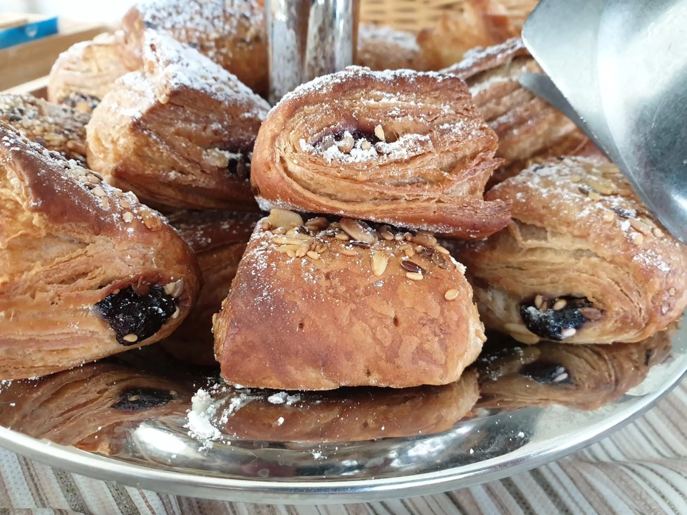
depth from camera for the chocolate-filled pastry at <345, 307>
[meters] 0.235 m
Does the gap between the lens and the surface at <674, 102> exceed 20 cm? yes
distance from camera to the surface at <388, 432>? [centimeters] 22.2 cm
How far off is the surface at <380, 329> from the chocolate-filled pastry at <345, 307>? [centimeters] 1.2 cm
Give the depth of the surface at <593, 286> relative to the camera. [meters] 0.264 m
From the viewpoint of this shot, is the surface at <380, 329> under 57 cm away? yes
